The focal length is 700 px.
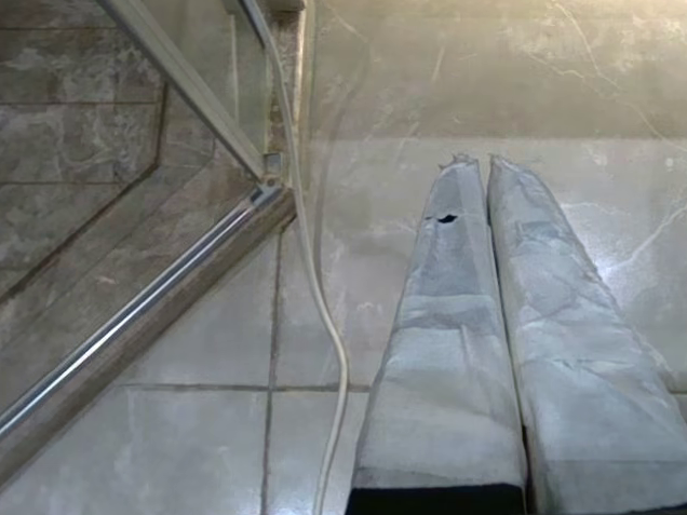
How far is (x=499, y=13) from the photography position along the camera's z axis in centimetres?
59.8

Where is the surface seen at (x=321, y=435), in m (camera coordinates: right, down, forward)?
(-0.016, 0.136, 0.558)

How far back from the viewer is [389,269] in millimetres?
573

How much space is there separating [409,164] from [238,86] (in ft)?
0.522

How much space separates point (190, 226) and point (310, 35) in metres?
0.193

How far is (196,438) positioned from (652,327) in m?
0.366

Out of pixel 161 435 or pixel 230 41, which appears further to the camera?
pixel 161 435

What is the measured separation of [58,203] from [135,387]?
0.531ft

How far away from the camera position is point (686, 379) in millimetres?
526

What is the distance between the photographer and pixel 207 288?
58.9 centimetres

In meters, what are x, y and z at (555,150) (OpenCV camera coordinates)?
(0.176, -0.089, 0.571)

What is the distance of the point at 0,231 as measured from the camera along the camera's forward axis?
0.602 metres

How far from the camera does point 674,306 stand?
536 millimetres

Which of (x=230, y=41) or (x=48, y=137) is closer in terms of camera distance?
(x=230, y=41)

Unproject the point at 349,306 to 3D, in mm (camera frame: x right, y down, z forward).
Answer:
(5, 38, 572)

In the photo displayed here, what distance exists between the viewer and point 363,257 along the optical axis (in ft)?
1.897

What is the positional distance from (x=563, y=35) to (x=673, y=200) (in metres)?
0.171

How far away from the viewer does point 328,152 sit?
598 millimetres

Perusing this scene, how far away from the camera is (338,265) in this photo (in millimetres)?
580

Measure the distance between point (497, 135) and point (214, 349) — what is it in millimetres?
289

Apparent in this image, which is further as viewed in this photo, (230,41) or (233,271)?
(233,271)
